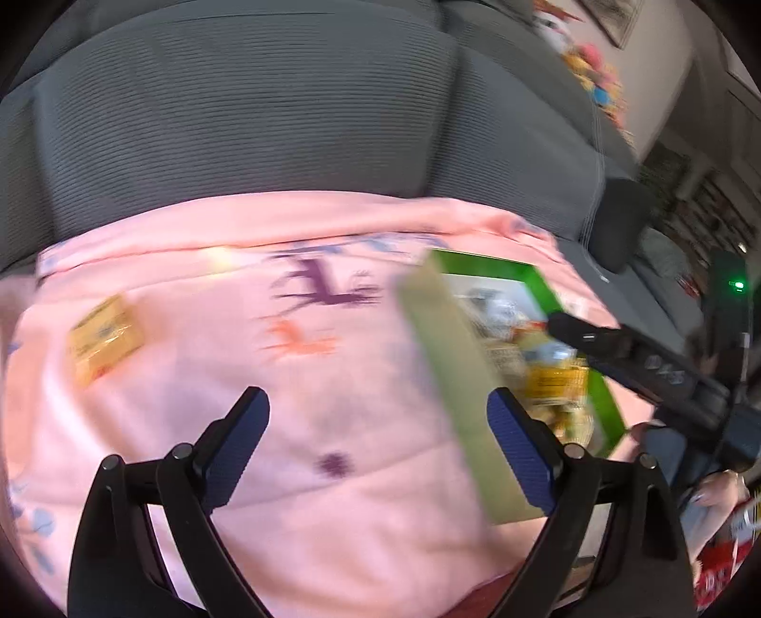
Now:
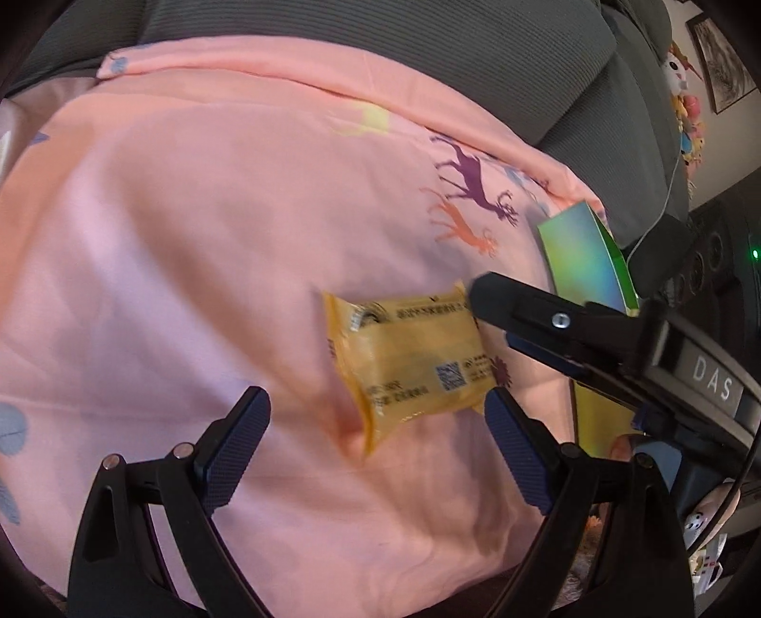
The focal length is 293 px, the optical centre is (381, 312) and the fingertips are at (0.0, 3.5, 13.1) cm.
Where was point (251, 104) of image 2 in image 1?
[132, 289]
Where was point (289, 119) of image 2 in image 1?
[155, 295]
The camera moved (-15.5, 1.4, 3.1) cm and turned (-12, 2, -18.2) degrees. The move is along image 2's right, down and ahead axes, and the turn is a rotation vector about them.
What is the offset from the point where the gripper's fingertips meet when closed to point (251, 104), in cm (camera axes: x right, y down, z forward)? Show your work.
Match in image 1: (132, 289)
Lens distortion: too large to triangulate
Estimated depth ≈ 18.1 cm
Right of the camera ≈ -10.8 cm
Down from the camera ≈ -17.4 cm
Offset = (right, down, depth) − fingertips = (-10.8, -17.4, 18.1) − (0.0, 3.5, 13.1) = (-10.8, -20.9, 5.0) cm
Between the fingers? no
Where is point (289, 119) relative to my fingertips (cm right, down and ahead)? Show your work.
Match in image 1: (155, 295)
Lens distortion: too large to triangulate
Estimated depth ≈ 19.3 cm
Right of the camera ≈ -7.5 cm
Down from the camera ≈ -15.8 cm
Offset = (right, down, depth) − fingertips = (-7.5, -15.8, 19.3) − (0.0, 3.5, 13.1) = (-7.5, -19.3, 6.2) cm
Between the fingers? no
